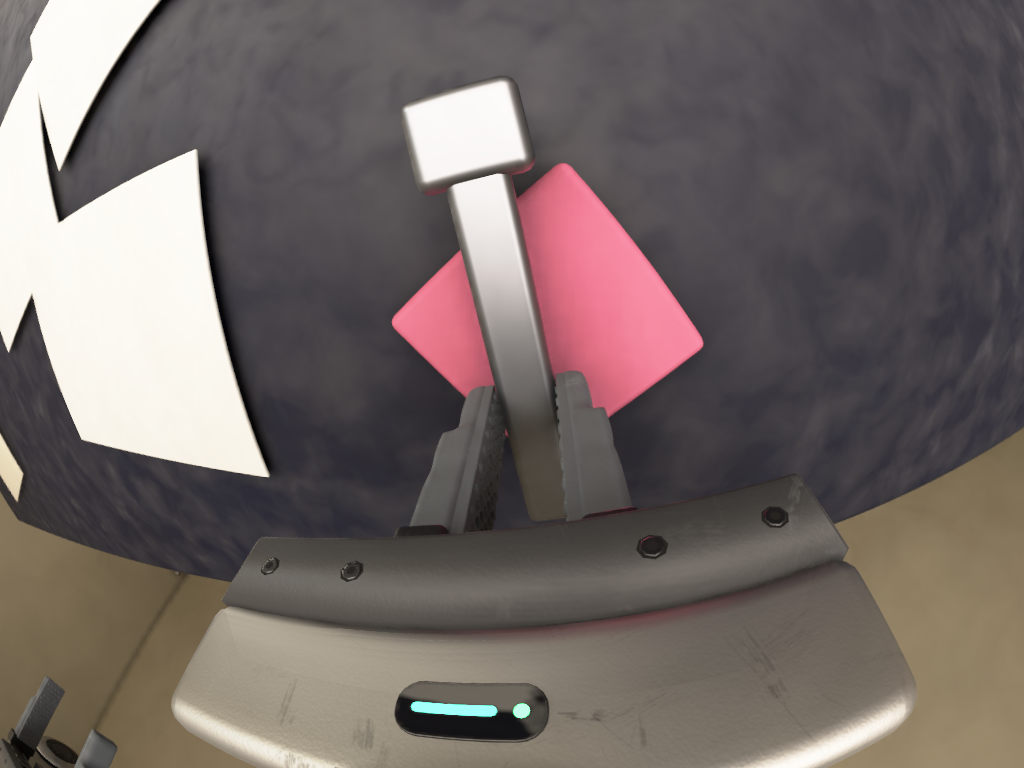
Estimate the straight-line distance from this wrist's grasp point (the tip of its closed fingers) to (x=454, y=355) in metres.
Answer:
0.041

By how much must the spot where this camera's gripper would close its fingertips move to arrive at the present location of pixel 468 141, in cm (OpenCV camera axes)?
(-2.0, -8.2, -4.3)

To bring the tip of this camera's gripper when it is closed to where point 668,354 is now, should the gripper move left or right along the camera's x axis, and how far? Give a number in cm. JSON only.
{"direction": "right", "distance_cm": 6.1}

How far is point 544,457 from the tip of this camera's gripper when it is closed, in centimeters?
2.3

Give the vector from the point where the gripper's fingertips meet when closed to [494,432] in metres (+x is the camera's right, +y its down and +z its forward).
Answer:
(-0.013, 0.009, -0.020)

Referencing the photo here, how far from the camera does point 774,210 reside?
0.478ft

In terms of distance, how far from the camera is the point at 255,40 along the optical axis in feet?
0.382

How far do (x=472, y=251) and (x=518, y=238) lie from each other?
0.051 ft

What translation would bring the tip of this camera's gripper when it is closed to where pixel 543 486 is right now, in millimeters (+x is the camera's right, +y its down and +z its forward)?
(6, 35, 7)

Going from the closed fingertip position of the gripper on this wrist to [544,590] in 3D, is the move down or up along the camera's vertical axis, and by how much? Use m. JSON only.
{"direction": "down", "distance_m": 0.023}

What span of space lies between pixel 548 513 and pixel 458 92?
16.3cm

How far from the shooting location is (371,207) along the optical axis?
15.8 centimetres

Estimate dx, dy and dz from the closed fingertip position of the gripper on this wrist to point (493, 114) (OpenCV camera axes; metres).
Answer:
(-0.012, -0.090, -0.047)

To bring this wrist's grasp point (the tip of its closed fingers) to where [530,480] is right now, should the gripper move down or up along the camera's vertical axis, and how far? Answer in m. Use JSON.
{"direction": "down", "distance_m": 0.032}

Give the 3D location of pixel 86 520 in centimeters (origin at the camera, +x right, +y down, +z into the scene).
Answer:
(-63.6, 20.4, 33.3)

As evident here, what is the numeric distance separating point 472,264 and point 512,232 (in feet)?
0.055

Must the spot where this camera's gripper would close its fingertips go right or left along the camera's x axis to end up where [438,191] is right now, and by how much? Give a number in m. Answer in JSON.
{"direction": "left", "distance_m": 0.031}

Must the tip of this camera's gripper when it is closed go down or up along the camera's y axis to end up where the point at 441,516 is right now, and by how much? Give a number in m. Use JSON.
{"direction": "down", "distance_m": 0.024}

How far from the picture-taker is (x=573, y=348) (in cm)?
16.7

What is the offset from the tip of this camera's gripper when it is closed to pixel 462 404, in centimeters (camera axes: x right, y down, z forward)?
(-3.1, 0.4, 4.7)
